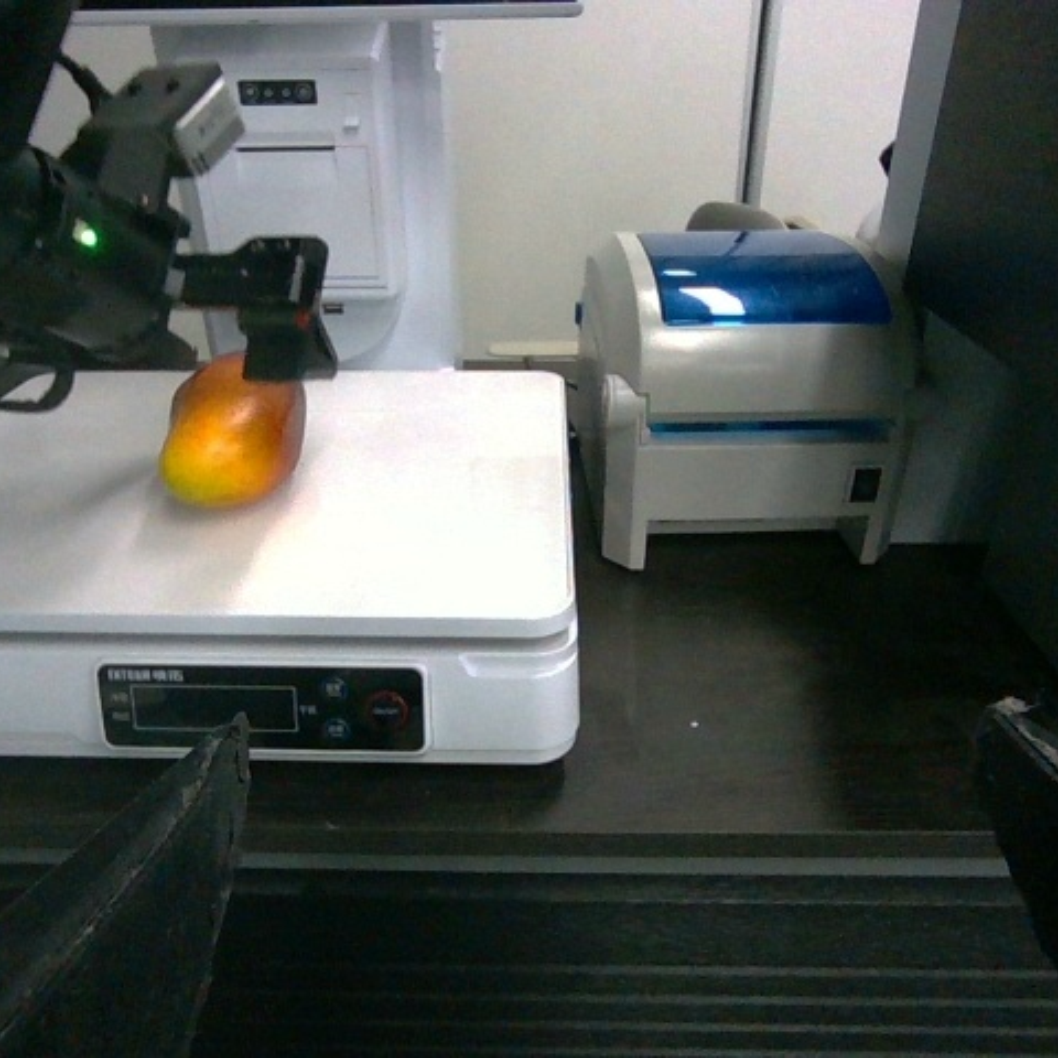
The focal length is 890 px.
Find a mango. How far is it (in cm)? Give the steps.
Pixel: (230, 450)
Edge pixels: (170, 419), (301, 447)
Apparent size = √((301 - 170)² + (447 - 419)²) = 134 px
True size ≈ 6.0 cm
Distance = focal length × true size / apparent size = 890 × 6.0 / 134 = 39.9 cm
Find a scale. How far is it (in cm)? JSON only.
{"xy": [14, 600], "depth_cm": 35.9}
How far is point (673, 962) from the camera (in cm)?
39.9
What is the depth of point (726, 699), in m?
0.438
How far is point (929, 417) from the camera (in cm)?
50.4
